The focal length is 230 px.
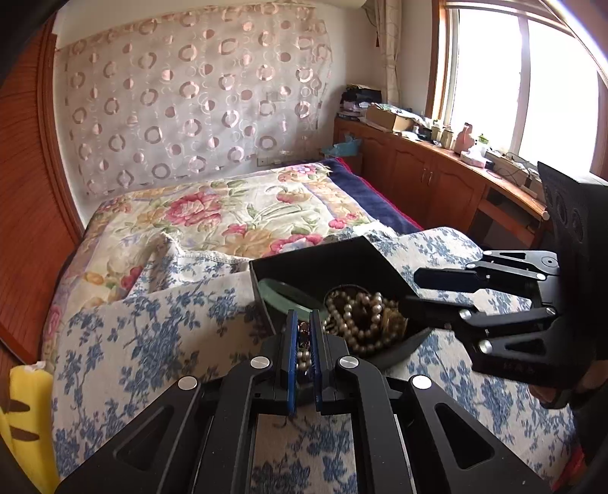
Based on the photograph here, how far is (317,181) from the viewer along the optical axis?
47.09 inches

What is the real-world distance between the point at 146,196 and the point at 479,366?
4.453 ft

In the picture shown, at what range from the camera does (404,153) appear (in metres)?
1.374

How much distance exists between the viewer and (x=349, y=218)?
0.927 m

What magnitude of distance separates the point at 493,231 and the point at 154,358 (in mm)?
1754

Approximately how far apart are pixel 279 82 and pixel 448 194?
152.8 centimetres

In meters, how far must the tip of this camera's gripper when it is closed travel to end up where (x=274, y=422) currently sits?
0.103

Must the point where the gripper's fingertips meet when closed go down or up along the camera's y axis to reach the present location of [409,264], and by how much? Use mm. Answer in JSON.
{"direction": "up", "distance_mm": 26}

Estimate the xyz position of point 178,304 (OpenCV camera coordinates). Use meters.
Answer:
(-0.143, 0.052, 0.236)

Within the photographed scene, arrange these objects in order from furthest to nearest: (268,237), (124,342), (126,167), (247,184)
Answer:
1. (126,167)
2. (247,184)
3. (268,237)
4. (124,342)

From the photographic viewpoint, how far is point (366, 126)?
5.287 ft

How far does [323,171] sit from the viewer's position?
1.283 m

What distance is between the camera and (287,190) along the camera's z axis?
3.601 feet

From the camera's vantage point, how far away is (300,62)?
1.422 m

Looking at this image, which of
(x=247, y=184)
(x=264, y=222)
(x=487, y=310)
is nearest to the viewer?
(x=487, y=310)

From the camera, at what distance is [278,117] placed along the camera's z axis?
1.704 meters

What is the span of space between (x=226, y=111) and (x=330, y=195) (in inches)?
47.61

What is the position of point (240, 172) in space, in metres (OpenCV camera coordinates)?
(-0.555, -0.752, 1.899)

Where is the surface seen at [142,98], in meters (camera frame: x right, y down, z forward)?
(-1.199, -1.191, 1.113)

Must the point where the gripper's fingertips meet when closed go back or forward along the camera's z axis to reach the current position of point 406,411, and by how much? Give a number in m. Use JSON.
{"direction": "back", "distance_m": 0.069}

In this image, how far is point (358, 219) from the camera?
925 millimetres

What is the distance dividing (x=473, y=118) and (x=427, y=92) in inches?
16.79

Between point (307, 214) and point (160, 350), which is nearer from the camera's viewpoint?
point (160, 350)

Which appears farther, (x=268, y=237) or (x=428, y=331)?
(x=268, y=237)

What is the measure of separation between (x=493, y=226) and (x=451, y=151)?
1.929 feet

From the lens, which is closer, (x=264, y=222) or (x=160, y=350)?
(x=160, y=350)

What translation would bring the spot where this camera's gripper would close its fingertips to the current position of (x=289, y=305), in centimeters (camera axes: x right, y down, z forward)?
(-1.2, 0.4, 6.1)
